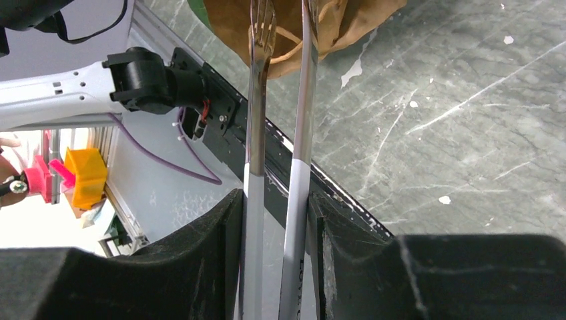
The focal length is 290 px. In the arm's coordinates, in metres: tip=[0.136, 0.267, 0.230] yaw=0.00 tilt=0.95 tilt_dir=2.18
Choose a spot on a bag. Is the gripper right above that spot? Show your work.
Bag: at (348, 17)
Where the gripper would land: (409, 154)
Gap right in the image ≈ -0.033 m
Gap up in the image ≈ 0.129 m
Image right, in the arm's axes = (cos(yaw), sin(yaw)) = (cos(0.00), sin(0.00)) = (1.000, 0.000)
Image up, in the arm's axes = (-sin(yaw), cos(yaw)) = (0.000, 1.000)
Move = gap right × image right + gap up × image up = -0.033 × (1.000, 0.000) + 0.129 × (0.000, 1.000) = (-0.033, 0.129) m
New position = tip + move = (0.136, 0.267) + (-0.033, 0.129) = (0.103, 0.396) m
Distance to move = √((-0.033)² + 0.129²) = 0.133 m
Lined up (within 0.02 m)? 0.133 ≥ 0.02, so no
